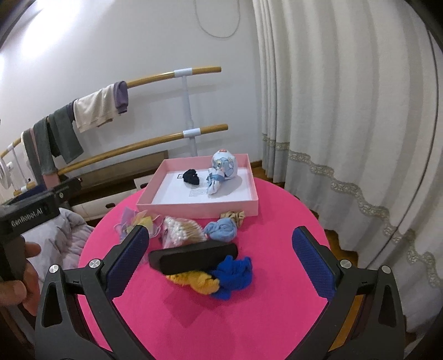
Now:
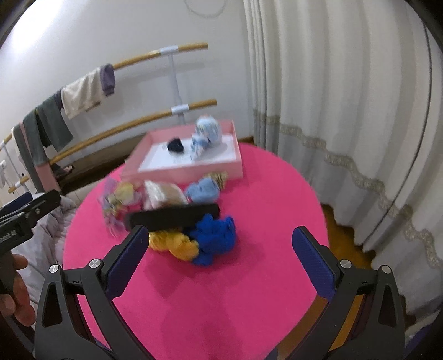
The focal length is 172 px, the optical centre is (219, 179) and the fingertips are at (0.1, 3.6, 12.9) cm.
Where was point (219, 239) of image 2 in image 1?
[238, 278]
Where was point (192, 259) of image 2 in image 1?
[211, 293]
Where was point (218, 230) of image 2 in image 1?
[237, 270]
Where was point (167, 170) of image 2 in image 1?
[186, 205]
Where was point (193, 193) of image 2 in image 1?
[212, 232]
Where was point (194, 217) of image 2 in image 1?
[217, 259]
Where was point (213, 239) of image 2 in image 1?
[233, 278]
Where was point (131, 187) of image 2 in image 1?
[150, 220]
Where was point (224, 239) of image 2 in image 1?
[242, 277]
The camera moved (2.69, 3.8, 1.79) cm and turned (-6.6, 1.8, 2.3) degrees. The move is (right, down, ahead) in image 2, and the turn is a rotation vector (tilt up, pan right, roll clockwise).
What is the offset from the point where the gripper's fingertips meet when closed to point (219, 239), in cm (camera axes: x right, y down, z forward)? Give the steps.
In image 1: (238, 278)
Lens distortion: too large to triangulate
Depth ≈ 22.3 cm
Right of the camera ≈ 0.0 cm
Down from the camera ≈ 8.1 cm
From the fingertips = (right, down, depth) − fingertips = (0.0, 8.1, 22.3) − (0.1, 3.6, 12.9) = (-0.1, 4.5, 9.4) cm
Would the fingertips close on that exact spot? no
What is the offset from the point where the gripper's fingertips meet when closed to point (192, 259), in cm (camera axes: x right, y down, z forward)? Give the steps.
In image 1: (211, 293)
Lens distortion: too large to triangulate
Depth ≈ 22.6 cm
Right of the camera ≈ -4.0 cm
Down from the camera ≈ 11.5 cm
From the fingertips = (right, down, depth) − fingertips = (-4.0, 11.5, 22.6) − (0.1, 3.6, 12.9) = (-4.1, 7.9, 9.7) cm
Would the fingertips close on that exact spot? no
